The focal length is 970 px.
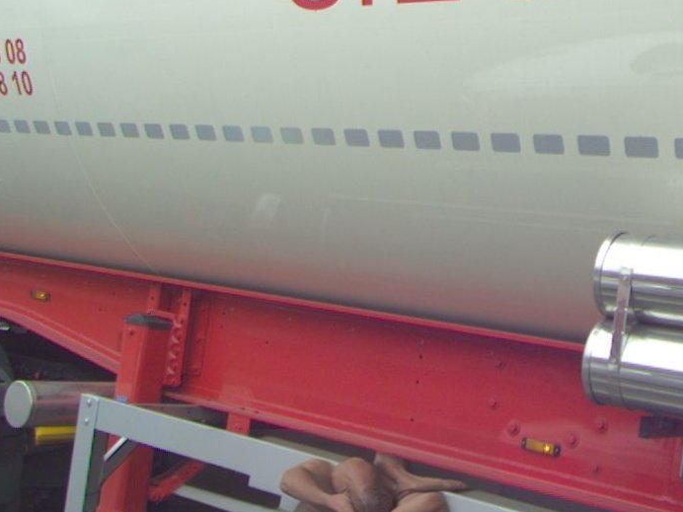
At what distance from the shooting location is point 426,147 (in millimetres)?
2744

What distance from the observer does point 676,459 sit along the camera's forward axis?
8.23 ft

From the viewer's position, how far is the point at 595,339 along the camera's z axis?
2.80 metres

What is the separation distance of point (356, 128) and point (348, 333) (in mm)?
727

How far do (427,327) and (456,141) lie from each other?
656 mm

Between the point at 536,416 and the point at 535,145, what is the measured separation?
2.73 ft

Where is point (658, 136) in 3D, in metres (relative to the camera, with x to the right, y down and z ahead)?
(0.73, -0.27, 2.20)

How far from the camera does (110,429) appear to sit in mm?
3882

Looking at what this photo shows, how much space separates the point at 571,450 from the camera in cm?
272

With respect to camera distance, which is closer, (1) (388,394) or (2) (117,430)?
(1) (388,394)

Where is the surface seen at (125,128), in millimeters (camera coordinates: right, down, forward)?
(-716, -416, 3594)

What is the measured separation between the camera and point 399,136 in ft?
9.13

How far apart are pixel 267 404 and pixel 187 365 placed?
46cm

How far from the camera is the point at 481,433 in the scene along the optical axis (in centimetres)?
295

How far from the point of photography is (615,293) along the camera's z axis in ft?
8.47

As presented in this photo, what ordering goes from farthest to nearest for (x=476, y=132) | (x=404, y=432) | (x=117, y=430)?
(x=117, y=430) → (x=404, y=432) → (x=476, y=132)

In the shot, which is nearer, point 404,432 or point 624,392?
point 624,392

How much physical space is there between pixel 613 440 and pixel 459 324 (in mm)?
631

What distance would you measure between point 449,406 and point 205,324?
116 cm

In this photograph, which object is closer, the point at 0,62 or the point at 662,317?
the point at 662,317

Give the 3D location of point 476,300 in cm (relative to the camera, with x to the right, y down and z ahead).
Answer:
(42, 13, 301)

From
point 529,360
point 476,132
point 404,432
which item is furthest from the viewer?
point 404,432

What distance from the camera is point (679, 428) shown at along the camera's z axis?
8.26ft
